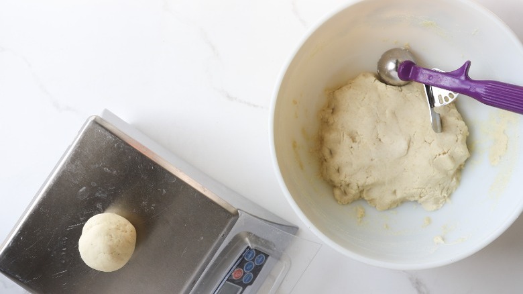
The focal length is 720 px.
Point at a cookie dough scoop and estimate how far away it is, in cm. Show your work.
Position in the image: (395, 80)
Edge pixels: (383, 54), (442, 127)
Size in pixels = √((442 - 383)² + (127 - 54)²) = 94 px
True size ≈ 9.2 cm
Depth = focal length · true size / size in pixels = 720 · 9.2 / 94 = 70.5 cm
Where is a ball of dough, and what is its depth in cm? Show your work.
Position in the image: (106, 241)
Edge pixels: (91, 267), (123, 217)
Size in pixels = √((123 - 91)² + (267 - 217)²) = 59 px
True size ≈ 5.6 cm
Depth = focal length · true size / size in pixels = 720 · 5.6 / 59 = 68.3 cm
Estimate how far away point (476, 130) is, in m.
0.705
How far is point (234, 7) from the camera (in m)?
0.766
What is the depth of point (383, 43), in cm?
71.6
